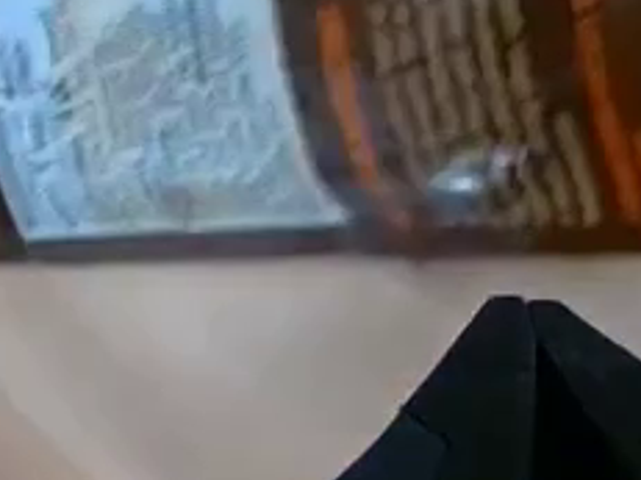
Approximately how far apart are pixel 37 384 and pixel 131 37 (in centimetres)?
7.7

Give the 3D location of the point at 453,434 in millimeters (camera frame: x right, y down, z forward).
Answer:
(11, 15, 70)

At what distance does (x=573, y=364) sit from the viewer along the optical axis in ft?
0.27

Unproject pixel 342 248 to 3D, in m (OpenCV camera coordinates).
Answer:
(0.004, 0.001, 0.134)

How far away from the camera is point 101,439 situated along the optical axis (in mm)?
175

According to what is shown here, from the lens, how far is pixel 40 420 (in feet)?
0.59

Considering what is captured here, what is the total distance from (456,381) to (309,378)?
0.07 m

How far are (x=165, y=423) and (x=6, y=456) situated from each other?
42 mm

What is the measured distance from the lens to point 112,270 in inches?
6.18

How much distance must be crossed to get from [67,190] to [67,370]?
1.56 inches

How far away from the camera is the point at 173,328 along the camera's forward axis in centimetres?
15.7

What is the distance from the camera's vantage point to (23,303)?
0.555 ft

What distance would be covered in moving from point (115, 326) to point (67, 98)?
43 mm

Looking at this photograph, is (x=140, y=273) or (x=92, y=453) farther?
(x=92, y=453)

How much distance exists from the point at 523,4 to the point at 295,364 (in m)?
0.07

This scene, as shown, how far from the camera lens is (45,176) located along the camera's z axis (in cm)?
14.9

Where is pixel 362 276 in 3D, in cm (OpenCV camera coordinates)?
(0.7, 0.5, 13.6)

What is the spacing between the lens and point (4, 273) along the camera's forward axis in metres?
0.17

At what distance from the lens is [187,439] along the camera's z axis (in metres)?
0.17
